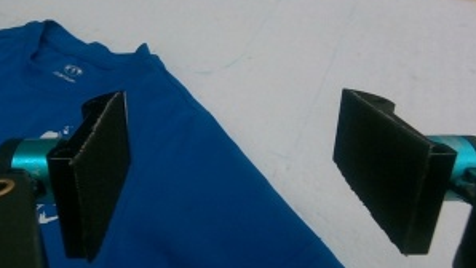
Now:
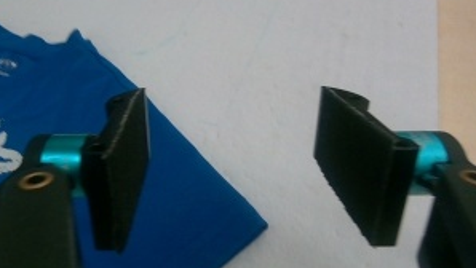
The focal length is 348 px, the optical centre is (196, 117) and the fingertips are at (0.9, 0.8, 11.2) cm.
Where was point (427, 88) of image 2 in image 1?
out of view
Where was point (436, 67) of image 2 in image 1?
out of view
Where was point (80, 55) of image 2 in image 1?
[149, 69]
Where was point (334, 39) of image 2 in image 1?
[404, 80]
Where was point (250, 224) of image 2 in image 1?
[326, 267]
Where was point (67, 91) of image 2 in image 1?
[136, 106]
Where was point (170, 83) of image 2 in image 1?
[237, 108]
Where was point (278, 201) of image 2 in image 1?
[353, 245]
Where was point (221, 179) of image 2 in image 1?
[295, 216]
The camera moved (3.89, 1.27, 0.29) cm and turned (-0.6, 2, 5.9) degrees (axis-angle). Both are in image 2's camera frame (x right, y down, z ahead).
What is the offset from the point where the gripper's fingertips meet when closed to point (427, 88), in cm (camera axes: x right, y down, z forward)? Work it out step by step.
Same point in image 1: out of view, so can't triangulate
Depth by eye: about 21.6 cm
Right of the camera: about 14.5 cm
Down from the camera: about -1.8 cm
From the fingertips = (right, down, depth) - fingertips = (14.5, -1.8, 21.6) - (0.9, 0.8, 11.2) = (13.6, -2.6, 10.4) cm
Between the fingers? no
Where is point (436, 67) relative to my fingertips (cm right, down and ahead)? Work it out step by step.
Same point in image 1: out of view, so can't triangulate
Depth by eye: about 22.8 cm
Right of the camera: about 15.9 cm
Down from the camera: about -3.3 cm
From the fingertips = (right, down, depth) - fingertips = (15.9, -3.3, 22.8) - (0.9, 0.8, 11.2) = (15.0, -4.1, 11.6) cm
Between the fingers? no
